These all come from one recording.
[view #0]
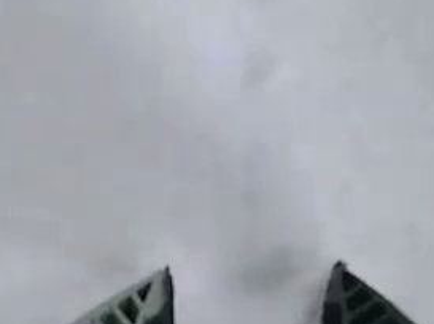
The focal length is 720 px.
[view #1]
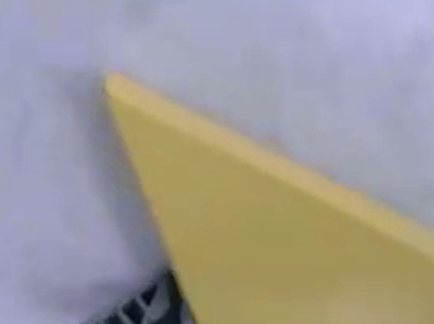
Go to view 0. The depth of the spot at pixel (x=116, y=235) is 121 mm.
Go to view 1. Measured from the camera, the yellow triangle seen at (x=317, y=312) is 121 mm away.
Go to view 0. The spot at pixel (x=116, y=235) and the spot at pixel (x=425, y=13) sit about 60 mm from each other.
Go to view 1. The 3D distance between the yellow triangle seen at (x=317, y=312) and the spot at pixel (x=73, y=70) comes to 56 mm.
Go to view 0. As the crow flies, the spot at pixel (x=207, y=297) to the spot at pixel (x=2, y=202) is 39 mm.
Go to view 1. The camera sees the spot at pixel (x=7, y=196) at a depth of 113 mm.
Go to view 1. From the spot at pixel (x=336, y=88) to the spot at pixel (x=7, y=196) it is 53 mm.
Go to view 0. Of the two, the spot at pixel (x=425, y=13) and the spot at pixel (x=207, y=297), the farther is the spot at pixel (x=207, y=297).
